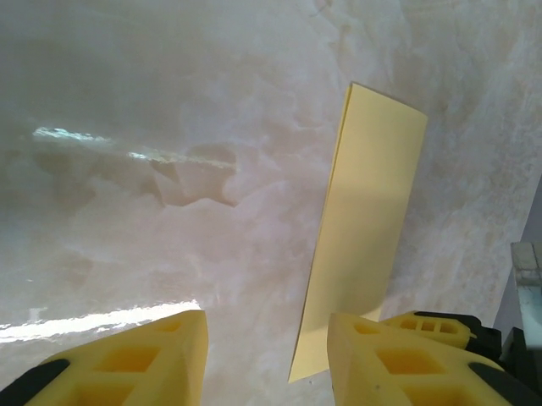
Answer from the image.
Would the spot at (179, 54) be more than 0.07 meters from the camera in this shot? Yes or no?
yes
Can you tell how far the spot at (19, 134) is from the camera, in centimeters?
10.0 centimeters
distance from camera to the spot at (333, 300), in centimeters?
22.9 centimeters
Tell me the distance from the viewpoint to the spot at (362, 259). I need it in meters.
0.241 meters
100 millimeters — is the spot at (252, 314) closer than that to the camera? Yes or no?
no
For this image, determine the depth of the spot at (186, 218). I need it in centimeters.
14.3 centimeters
